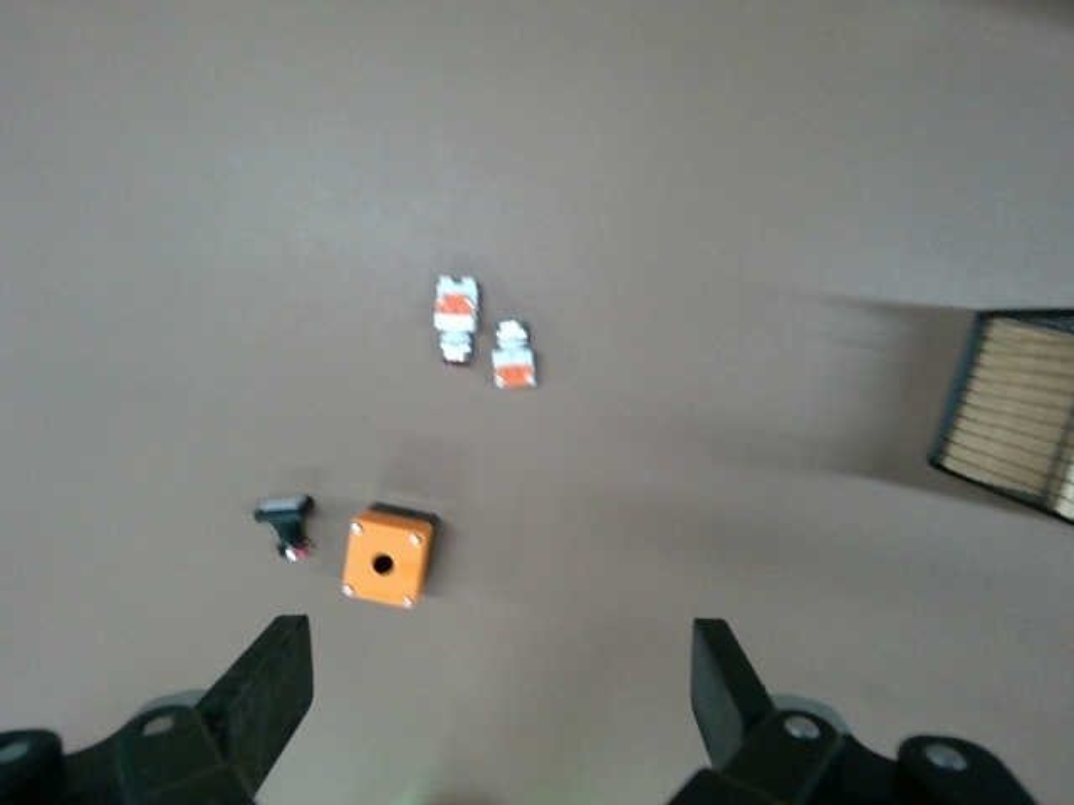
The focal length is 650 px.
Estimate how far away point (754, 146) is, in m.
0.609
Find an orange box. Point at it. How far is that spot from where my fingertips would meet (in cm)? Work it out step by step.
Where the fingertips would meet: at (501, 655), depth ≈ 16.4 cm
Orange box: at (390, 545), depth ≈ 61.9 cm
Ahead = object depth − fingertip depth = 61.9 − 16.4 = 45.5 cm
Right of the fingertips ≈ -13.5 cm
Down from the fingertips ≈ 6.8 cm
Straight-line distance = √(ahead² + right² + down²) = √(45.5² + (-13.5)² + 6.8²) = 47.9 cm
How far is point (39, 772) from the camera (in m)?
0.095
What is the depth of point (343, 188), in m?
0.633
